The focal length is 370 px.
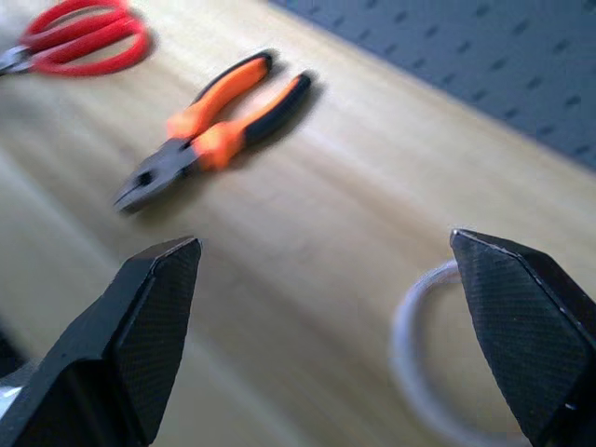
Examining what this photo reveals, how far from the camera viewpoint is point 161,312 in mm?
73

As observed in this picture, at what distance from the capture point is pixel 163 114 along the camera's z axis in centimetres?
24.7

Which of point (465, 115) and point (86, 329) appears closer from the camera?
point (86, 329)

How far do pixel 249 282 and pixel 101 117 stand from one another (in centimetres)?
15.4

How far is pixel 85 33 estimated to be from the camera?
0.28 metres

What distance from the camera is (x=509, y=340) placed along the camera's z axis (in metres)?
0.08

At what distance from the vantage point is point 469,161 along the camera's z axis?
24.0 cm

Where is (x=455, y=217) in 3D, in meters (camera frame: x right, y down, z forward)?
(0.095, -0.003, 0.216)

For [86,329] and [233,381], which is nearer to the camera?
[86,329]

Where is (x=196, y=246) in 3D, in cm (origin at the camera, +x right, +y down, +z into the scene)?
(-2.6, 0.7, 9.8)

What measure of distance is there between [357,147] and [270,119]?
0.194 ft

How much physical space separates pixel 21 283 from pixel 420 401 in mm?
197

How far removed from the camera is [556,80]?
0.22m

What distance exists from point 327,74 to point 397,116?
64mm

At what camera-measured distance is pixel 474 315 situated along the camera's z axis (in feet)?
0.30

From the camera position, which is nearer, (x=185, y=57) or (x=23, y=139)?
(x=23, y=139)

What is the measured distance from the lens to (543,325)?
0.07 m

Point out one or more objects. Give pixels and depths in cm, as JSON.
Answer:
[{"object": "tape", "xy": [420, 372], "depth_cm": 17.0}]
